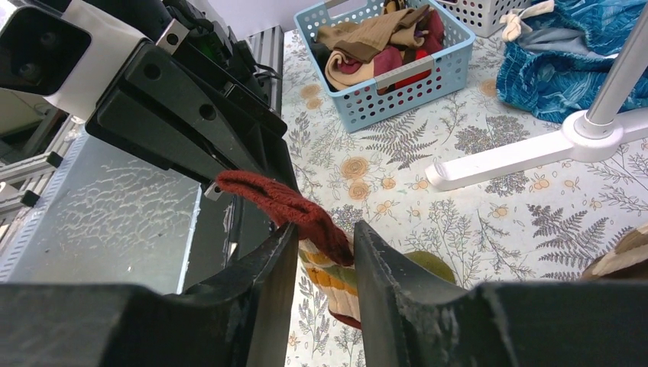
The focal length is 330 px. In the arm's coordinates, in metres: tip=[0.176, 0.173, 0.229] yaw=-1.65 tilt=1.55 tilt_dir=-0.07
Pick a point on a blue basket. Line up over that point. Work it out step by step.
Blue basket: at (365, 107)
Going straight down, the gripper lands at: (392, 346)
Error right in the image ~ 0.005 m (as if seen from straight overhead; perspective puts the point's pixel left of the landing spot)
Error up in the image ~ 0.306 m
Image right, in the arm's axes = (cos(yaw), sin(yaw)) = (cos(-1.65), sin(-1.65)) = (-0.079, -0.997)
Image up, in the arm's axes = (-sin(yaw), cos(yaw)) = (0.997, -0.079)
Move = error right * image right + error up * image up = 0.005 * (-0.079, -0.997) + 0.306 * (0.997, -0.079) = (0.305, -0.029) m
Target = tip + move = (0.176, 0.173) + (0.305, -0.029) = (0.481, 0.144) m
Distance to move = sqrt(0.305**2 + (-0.029)**2) = 0.306 m
Lined up before the move (within 0.02 m)? 0.306 >= 0.02, so no
